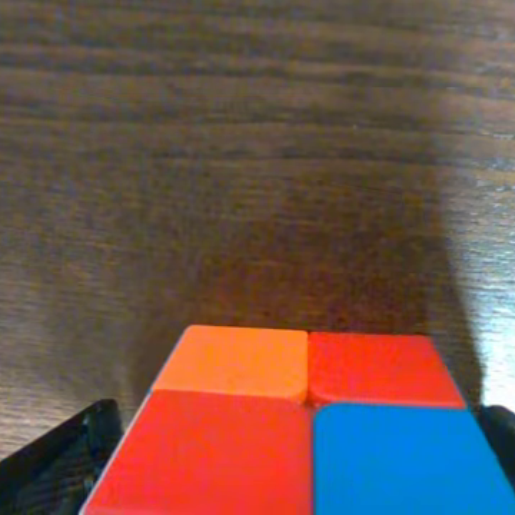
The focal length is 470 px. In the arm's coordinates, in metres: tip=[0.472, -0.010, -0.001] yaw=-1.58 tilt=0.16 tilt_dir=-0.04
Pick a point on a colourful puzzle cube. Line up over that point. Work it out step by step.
Colourful puzzle cube: at (308, 428)
Spot straight below the gripper: (302, 410)
Gap right in the picture ≈ 0.001 m
Gap up in the picture ≈ 0.019 m, after correcting for the viewing angle (in raw pixels, the point is below the landing spot)
Picture right, in the arm's axes = (cos(yaw), sin(yaw)) = (cos(-1.58), sin(-1.58)) = (-0.009, -1.000)
Picture up, in the arm's axes = (-sin(yaw), cos(yaw)) = (1.000, -0.009)
Move = gap right × picture right + gap up × picture up = 0.001 × (-0.009, -1.000) + 0.019 × (1.000, -0.009) = (0.019, -0.001) m
Goal = tip + move = (0.472, -0.010) + (0.019, -0.001) = (0.491, -0.011) m
Length of the move = √(0.019² + (-0.001)²) = 0.019 m
Already lined up (within 0.02 m)? 0.019 < 0.02, so yes
